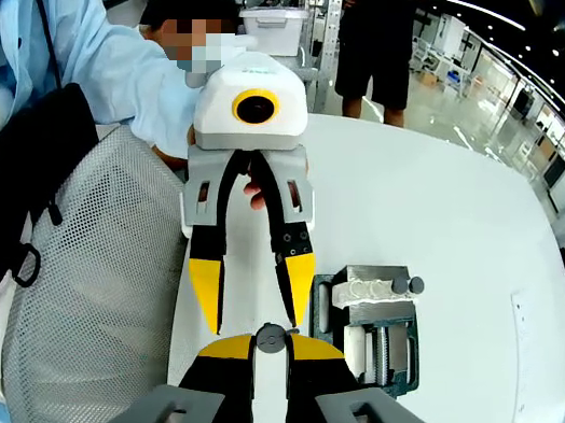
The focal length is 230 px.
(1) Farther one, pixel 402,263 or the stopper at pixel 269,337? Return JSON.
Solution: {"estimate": "pixel 402,263"}
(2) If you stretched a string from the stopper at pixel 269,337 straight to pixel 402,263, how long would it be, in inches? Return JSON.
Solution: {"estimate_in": 9.6}
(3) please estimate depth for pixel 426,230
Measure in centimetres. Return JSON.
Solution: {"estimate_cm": 31.6}
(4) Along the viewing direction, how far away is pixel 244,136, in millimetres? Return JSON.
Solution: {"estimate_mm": 144}
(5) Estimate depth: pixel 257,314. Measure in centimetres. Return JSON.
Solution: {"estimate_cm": 23.0}
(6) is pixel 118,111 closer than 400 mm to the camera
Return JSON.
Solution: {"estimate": true}
